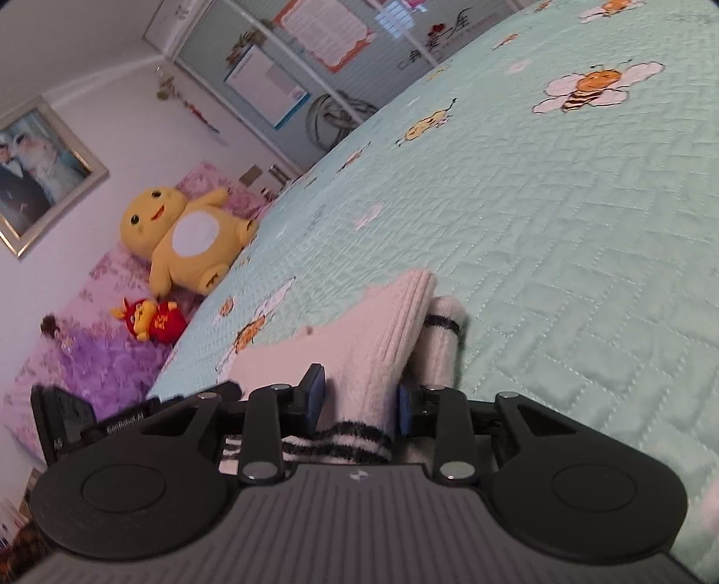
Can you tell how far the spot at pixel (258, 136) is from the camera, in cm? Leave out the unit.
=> 238
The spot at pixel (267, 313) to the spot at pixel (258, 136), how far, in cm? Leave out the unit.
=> 240
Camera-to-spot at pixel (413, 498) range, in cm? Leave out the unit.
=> 5
